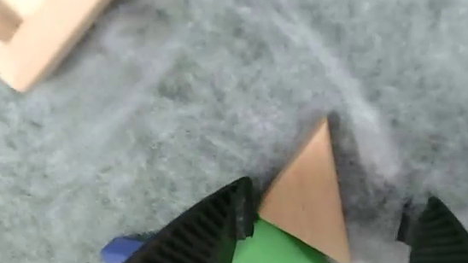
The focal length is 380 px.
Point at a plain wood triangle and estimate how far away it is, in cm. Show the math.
Position in the image: (302, 196)
Edge pixels: (261, 203), (339, 190)
Size in pixels = √((339 - 261)² + (203 - 190)²) = 79 px
Actual size ≈ 2.4 cm
Depth = focal length · actual size / size in pixels = 380 · 2.4 / 79 = 11.5 cm
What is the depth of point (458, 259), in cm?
9.1
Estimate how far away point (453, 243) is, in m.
0.095
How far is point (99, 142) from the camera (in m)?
0.119
